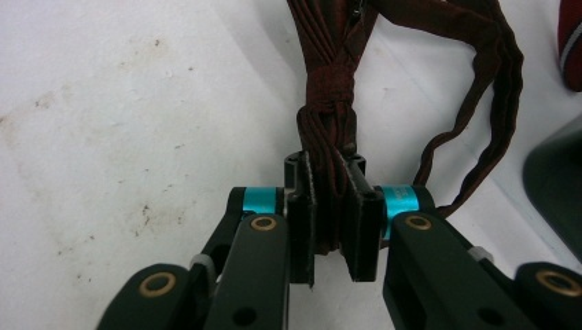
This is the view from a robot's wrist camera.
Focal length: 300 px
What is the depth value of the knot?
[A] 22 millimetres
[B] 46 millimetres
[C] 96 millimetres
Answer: [C] 96 millimetres
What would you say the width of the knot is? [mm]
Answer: 15 millimetres
